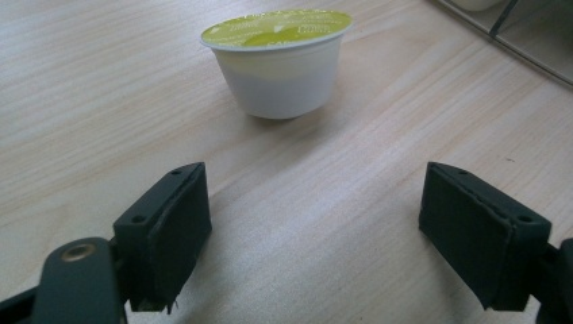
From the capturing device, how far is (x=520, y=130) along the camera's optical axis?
0.131 meters

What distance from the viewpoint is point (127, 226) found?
2.39 inches

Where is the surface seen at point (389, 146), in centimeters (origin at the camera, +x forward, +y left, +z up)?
(12.7, -4.5, 0.7)

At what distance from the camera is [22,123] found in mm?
133

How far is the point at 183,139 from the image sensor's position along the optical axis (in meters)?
0.129

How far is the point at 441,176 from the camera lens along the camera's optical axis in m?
0.082

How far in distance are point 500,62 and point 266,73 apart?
0.428 ft

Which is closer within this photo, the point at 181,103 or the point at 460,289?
the point at 460,289

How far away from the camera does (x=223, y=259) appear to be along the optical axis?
0.104m

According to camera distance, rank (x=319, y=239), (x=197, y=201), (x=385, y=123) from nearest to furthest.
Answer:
1. (x=197, y=201)
2. (x=319, y=239)
3. (x=385, y=123)

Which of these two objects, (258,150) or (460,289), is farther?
(258,150)

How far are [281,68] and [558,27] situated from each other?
17.0 centimetres

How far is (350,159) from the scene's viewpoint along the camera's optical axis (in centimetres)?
12.4

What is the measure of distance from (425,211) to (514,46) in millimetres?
120

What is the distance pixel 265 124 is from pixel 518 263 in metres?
0.100

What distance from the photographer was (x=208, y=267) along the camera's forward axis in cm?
10.2

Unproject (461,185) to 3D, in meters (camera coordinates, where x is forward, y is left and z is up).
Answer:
(0.076, -0.045, -0.006)
